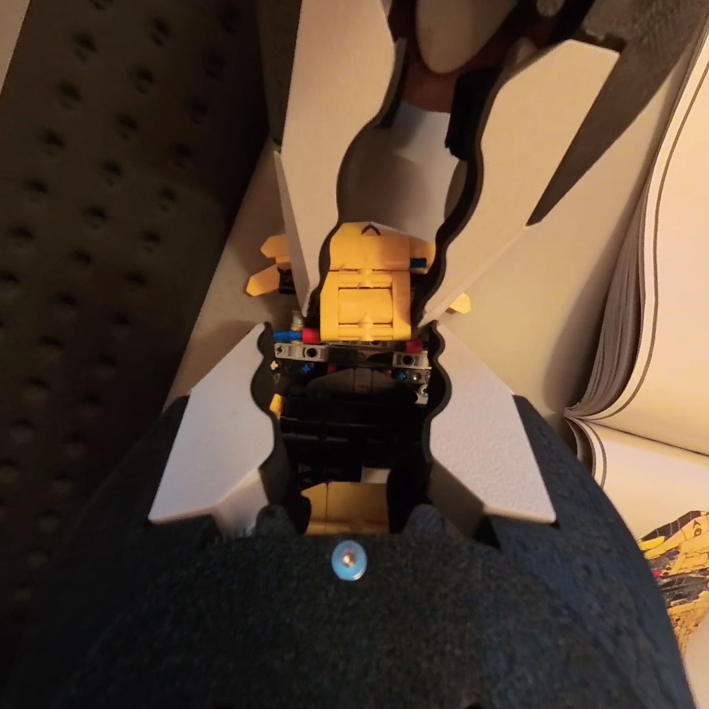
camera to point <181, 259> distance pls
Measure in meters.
0.148 m.

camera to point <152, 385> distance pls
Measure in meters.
0.158 m.

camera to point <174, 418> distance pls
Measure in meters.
0.082 m.

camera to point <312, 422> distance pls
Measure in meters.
0.135 m.

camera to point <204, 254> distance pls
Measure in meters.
0.153 m.

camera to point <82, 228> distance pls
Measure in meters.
0.137 m.

